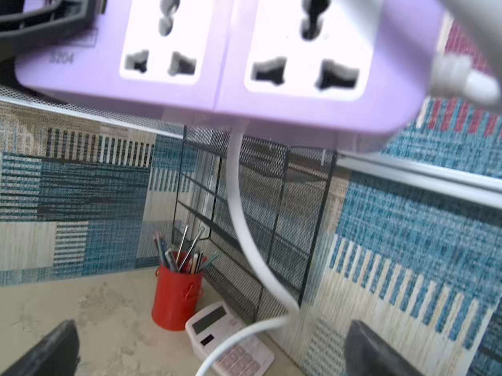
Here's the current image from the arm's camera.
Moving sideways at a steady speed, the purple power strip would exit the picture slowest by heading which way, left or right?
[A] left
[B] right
A
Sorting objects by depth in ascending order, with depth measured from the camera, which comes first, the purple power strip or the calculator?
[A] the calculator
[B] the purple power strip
B
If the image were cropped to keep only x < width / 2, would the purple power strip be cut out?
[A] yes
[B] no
A
